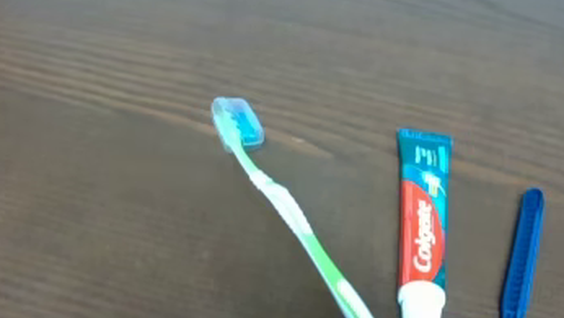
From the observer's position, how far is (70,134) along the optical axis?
0.33 m

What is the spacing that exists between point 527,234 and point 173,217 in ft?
0.62

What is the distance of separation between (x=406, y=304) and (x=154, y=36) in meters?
0.28

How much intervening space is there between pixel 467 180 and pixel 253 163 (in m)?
0.13

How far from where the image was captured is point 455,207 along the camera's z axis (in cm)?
29.6

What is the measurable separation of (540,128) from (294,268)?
0.21 meters

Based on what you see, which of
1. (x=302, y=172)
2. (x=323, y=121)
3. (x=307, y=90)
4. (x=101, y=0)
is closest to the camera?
(x=302, y=172)

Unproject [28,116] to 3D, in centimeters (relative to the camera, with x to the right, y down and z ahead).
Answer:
(-15.3, -2.5, 33.5)

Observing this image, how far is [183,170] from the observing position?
30.8cm

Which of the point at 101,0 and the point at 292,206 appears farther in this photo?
the point at 101,0

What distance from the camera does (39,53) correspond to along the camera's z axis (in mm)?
383

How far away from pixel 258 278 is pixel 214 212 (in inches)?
1.88

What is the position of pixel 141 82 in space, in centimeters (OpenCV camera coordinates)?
(-9.3, -5.1, 36.5)

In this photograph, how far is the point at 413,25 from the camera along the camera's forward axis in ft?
1.44

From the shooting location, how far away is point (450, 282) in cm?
26.0

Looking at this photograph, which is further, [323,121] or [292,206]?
[323,121]

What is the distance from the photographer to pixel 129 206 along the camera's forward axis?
0.29 meters

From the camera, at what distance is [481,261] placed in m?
0.27

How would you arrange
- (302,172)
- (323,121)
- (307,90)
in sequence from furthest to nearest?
1. (307,90)
2. (323,121)
3. (302,172)

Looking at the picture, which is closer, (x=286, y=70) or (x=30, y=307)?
(x=30, y=307)

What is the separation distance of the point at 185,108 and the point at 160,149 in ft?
0.13

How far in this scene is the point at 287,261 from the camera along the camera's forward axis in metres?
0.27

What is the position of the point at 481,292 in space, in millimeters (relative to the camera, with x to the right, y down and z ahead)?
(101, 67, 256)
